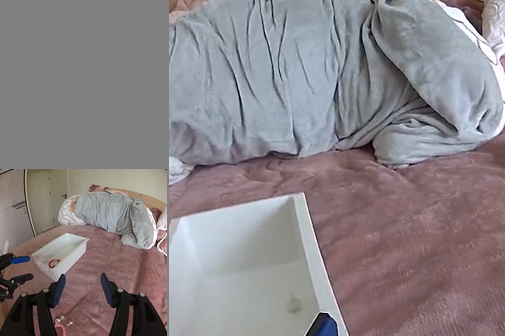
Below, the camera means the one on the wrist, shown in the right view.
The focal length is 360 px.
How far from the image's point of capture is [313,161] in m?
0.809

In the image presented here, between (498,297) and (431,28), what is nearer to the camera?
(498,297)

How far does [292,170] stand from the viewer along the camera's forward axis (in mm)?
780

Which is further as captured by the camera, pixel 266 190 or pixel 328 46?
pixel 328 46

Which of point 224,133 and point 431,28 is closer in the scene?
point 431,28

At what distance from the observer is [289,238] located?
0.479m

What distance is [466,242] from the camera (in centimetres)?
42.4

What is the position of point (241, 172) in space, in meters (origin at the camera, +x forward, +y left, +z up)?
(0.817, 0.222, -0.006)

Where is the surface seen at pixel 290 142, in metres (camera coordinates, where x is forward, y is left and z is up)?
(0.818, 0.107, 0.058)

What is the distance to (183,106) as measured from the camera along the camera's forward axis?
0.716m

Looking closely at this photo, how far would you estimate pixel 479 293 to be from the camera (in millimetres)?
339

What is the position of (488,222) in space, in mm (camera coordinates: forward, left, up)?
(445, -199, -70)

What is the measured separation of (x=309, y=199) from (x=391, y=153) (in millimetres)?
197

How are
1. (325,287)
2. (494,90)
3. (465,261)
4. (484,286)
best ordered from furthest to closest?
(494,90), (465,261), (484,286), (325,287)

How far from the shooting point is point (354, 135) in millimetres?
818

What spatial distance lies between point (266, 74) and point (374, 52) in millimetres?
235

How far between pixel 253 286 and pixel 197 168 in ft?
1.705

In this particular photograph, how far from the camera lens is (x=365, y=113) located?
77.8 centimetres

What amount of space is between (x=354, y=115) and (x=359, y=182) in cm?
19.4

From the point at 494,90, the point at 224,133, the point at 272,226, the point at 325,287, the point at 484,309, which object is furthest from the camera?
the point at 224,133

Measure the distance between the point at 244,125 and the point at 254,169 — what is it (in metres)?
0.108

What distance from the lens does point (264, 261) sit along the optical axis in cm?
48.3

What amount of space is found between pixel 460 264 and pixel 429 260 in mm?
40
